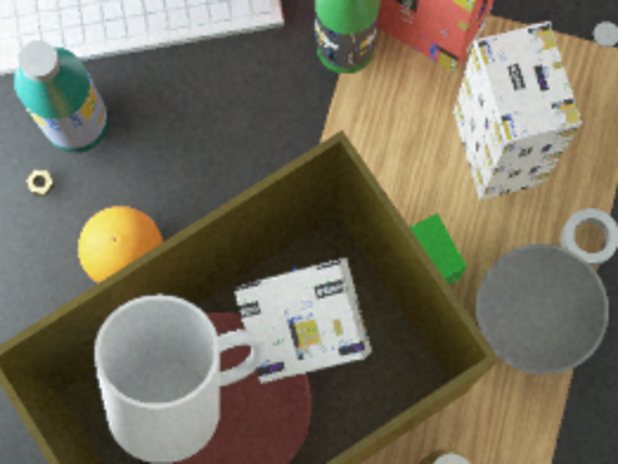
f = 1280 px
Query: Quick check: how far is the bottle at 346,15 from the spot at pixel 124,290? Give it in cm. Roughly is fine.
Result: 30
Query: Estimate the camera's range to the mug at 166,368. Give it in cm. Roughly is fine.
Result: 95
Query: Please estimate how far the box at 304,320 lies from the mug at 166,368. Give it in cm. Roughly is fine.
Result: 12
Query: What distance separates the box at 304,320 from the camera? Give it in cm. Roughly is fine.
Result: 91
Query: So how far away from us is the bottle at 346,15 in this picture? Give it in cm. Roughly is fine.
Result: 105
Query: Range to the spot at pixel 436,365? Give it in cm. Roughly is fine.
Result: 110
